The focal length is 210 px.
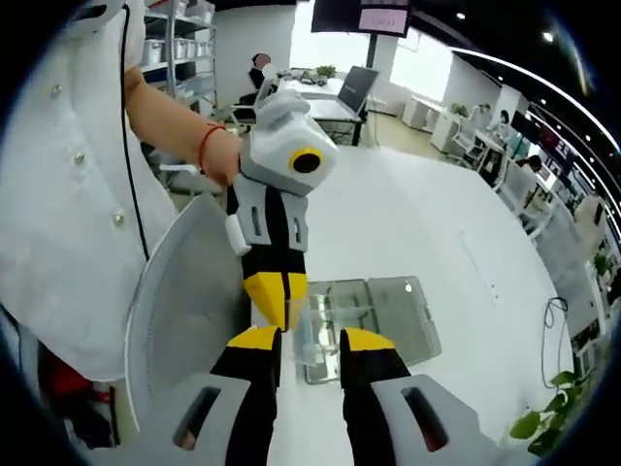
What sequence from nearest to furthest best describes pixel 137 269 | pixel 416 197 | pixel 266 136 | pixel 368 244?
pixel 266 136 → pixel 137 269 → pixel 368 244 → pixel 416 197

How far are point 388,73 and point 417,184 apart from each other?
4621mm

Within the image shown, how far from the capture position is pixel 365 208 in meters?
0.523

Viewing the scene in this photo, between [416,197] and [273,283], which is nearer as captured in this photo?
[273,283]

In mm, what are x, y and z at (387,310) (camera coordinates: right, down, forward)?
(129, 122, 315)

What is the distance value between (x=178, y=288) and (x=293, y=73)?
3.836m

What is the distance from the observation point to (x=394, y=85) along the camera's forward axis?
351.0 centimetres

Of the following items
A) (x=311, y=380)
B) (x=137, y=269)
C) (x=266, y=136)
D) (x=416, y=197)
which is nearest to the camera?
(x=266, y=136)

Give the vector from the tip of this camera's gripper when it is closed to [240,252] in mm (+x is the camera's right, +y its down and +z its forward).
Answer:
(-58, -50, 23)

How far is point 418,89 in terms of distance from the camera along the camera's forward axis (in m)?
3.468

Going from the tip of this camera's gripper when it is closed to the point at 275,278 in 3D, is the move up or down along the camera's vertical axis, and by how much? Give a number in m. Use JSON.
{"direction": "up", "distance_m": 0.032}

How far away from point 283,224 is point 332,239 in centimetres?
27.1

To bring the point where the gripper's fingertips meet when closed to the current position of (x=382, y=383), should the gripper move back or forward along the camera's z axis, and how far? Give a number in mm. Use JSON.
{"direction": "back", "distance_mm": 70}

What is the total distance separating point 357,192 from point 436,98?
5369 mm

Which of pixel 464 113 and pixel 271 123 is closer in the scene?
pixel 271 123

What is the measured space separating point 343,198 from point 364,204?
0.060 metres

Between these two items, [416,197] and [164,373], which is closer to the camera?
[164,373]

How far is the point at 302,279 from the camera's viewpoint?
0.170 metres

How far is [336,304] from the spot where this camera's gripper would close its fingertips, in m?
0.227

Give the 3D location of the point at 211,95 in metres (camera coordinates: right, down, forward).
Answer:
(-1.641, -2.327, 2.479)

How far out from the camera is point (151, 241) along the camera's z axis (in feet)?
0.692

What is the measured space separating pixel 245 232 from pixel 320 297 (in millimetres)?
238

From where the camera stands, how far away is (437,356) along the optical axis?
0.277 meters

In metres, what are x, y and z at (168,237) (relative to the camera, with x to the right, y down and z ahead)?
(-0.195, 0.000, 0.232)

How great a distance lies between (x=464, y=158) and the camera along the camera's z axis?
2685mm

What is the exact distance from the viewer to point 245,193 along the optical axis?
15.8 centimetres

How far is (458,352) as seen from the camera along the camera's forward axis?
0.276 m
